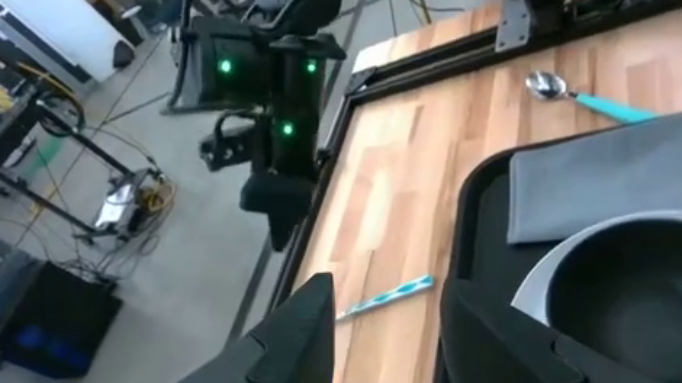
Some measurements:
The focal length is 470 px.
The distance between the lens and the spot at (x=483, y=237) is two feet.
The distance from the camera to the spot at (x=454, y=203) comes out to two feet.
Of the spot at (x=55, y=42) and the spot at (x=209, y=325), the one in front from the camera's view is the spot at (x=209, y=325).
